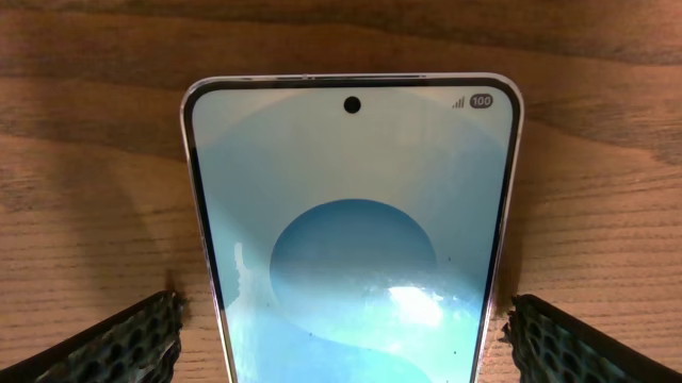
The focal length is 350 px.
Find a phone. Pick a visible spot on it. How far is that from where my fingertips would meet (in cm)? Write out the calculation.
Where the fingertips would meet: at (339, 314), depth ≈ 9.5 cm
Phone: at (352, 165), depth ≈ 7.6 cm
Ahead = object depth − fingertip depth = 7.6 − 9.5 = -1.9 cm
Right of the fingertips ≈ 0.3 cm
Down from the fingertips ≈ -4.0 cm
Distance = √(ahead² + right² + down²) = √((-1.9)² + 0.3² + (-4.0)²) = 4.4 cm
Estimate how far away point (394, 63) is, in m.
0.074
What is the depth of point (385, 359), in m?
0.094
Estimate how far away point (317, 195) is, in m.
0.078
